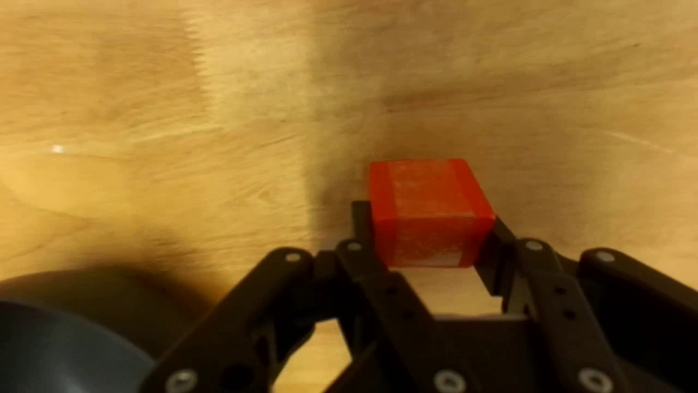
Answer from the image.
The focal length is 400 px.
Point to a bowl. Don't guess: give 'null' if it isn't shown.

(65,349)

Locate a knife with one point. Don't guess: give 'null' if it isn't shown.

null

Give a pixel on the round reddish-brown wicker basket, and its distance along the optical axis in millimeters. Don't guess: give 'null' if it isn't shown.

null

